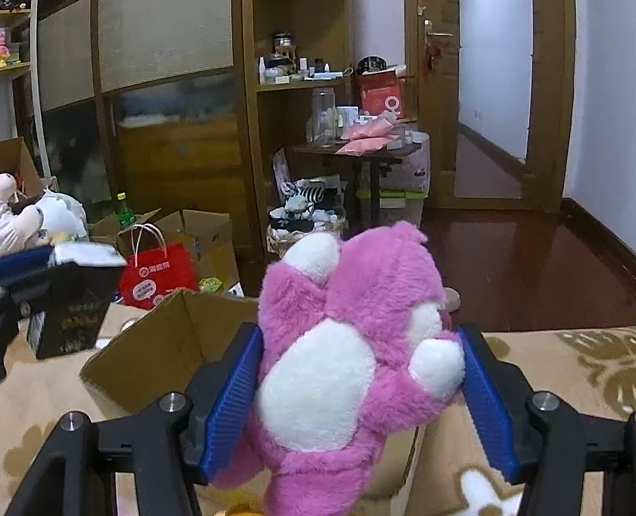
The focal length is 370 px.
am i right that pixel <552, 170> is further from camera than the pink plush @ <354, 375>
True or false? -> True.
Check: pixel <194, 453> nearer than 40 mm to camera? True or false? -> False.
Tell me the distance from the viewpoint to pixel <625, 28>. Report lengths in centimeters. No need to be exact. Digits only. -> 93
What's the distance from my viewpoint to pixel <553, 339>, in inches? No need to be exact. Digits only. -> 14
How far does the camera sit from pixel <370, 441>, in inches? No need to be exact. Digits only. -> 4
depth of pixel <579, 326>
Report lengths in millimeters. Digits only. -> 1010
